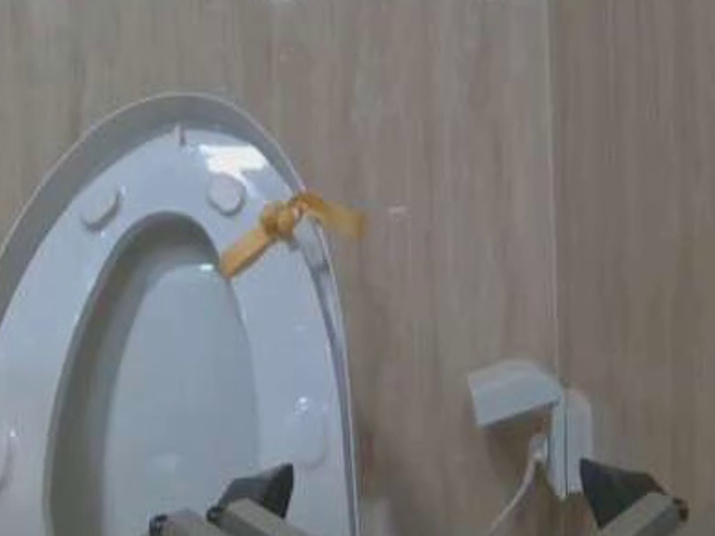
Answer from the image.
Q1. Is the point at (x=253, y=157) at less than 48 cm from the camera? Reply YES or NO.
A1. NO.

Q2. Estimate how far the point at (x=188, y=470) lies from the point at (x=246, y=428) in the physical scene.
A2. Around 68 mm.

